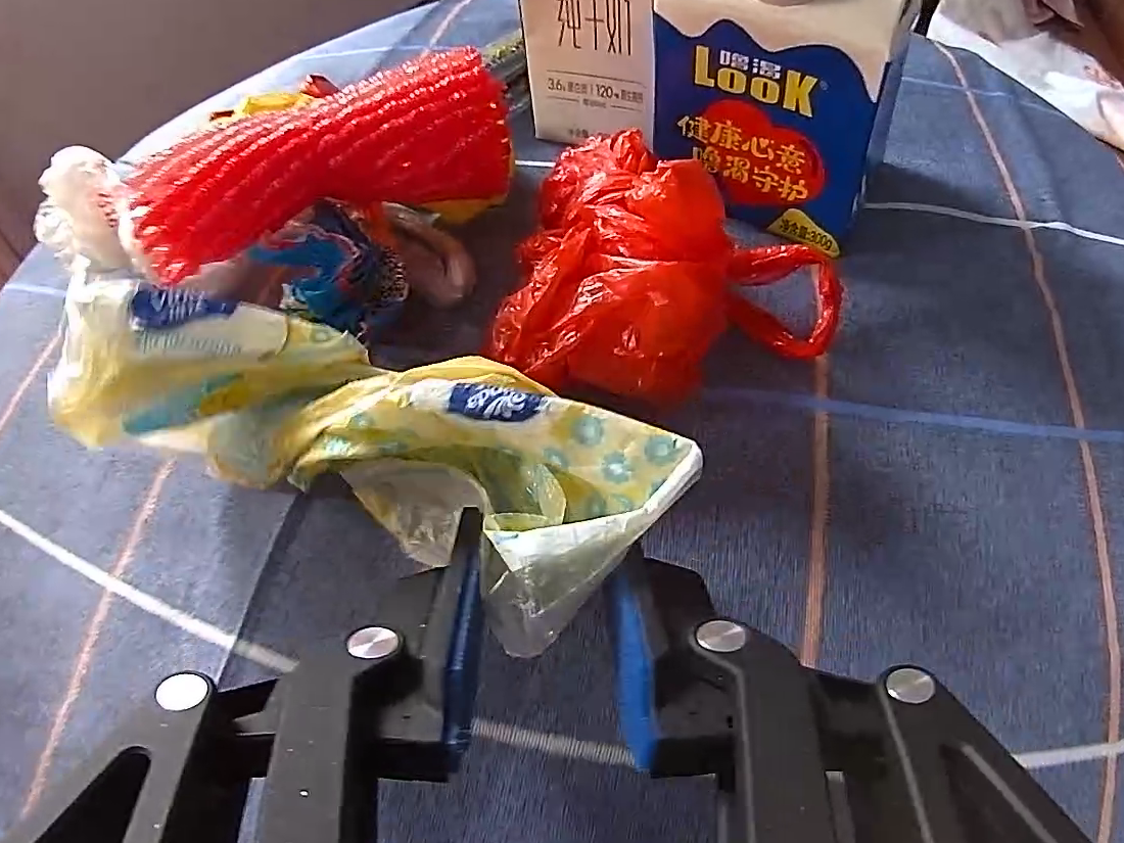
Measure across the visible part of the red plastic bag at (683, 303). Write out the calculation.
Physical size ≈ 7.7 cm
Endpoints: (534, 230), (791, 357)
Size in pixels = sqrt((791 - 534)^2 + (357 - 230)^2) = 287 px
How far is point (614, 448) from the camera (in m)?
0.101
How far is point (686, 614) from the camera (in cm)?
8.3
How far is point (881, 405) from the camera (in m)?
0.152
